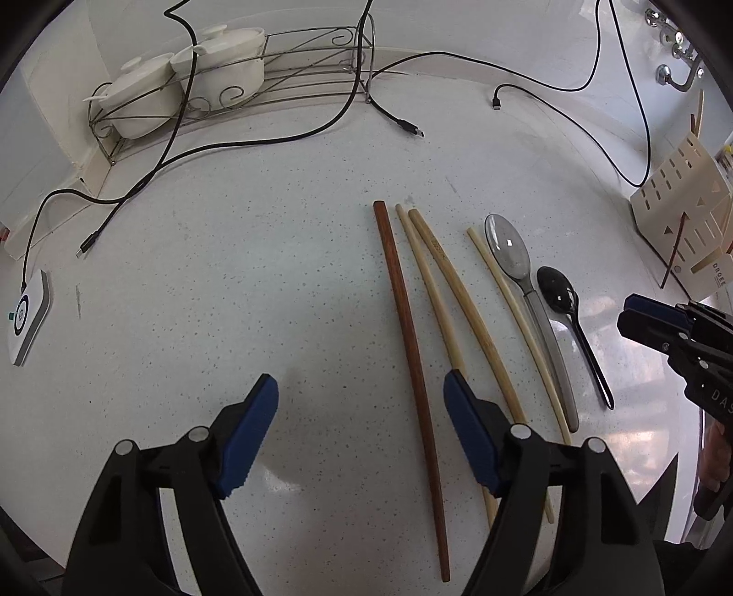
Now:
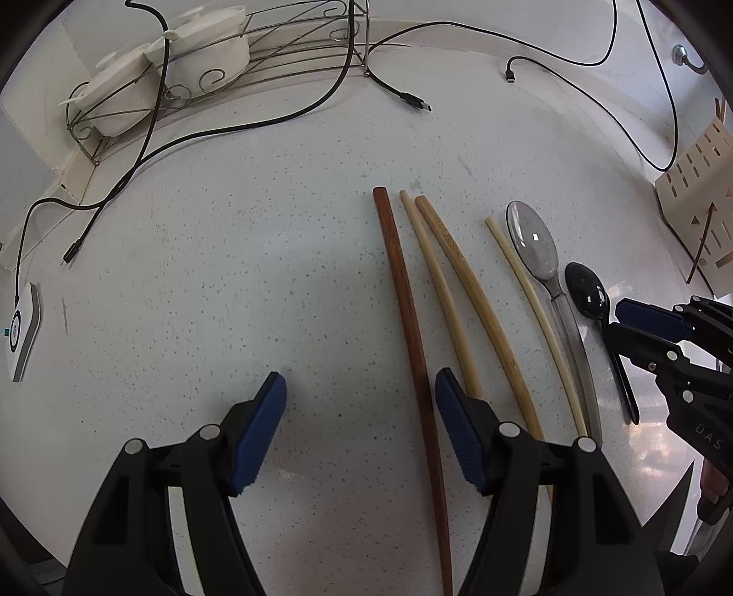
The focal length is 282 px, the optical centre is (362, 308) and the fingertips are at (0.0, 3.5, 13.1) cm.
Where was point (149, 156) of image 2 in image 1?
[170, 160]
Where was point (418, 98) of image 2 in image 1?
[413, 125]
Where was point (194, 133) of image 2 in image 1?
[213, 144]
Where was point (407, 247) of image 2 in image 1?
[401, 250]
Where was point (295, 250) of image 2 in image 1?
[306, 250]
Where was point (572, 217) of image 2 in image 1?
[546, 229]
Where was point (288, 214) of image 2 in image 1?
[301, 219]
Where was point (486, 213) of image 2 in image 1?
[468, 225]
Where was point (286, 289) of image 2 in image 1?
[299, 280]
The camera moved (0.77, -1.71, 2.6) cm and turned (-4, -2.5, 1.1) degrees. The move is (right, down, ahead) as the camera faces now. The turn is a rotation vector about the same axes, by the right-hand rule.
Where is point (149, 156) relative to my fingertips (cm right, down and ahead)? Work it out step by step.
Match in image 1: (170, 160)
Lens distortion: too large to triangulate
Estimated depth ≈ 15.5 cm
Right of the camera ≈ -17.4 cm
Down from the camera ≈ -12.4 cm
From the fingertips = (right, down, depth) - fingertips = (-17.4, -12.4, 15.5) - (0.0, 3.5, 13.1) = (-17.4, -15.9, 2.4) cm
Would closing now pinch that exact spot? no
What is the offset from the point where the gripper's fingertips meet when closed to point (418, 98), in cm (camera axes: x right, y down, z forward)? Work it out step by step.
Match in image 1: (413, 125)
Lens distortion: too large to triangulate
Estimated depth ≈ 17.3 cm
Right of the camera ≈ 4.4 cm
Down from the camera ≈ -16.4 cm
From the fingertips = (right, down, depth) - fingertips = (4.4, -16.4, 17.3) - (0.0, 3.5, 13.1) = (4.4, -19.9, 4.2) cm
Would closing now pinch that exact spot? no
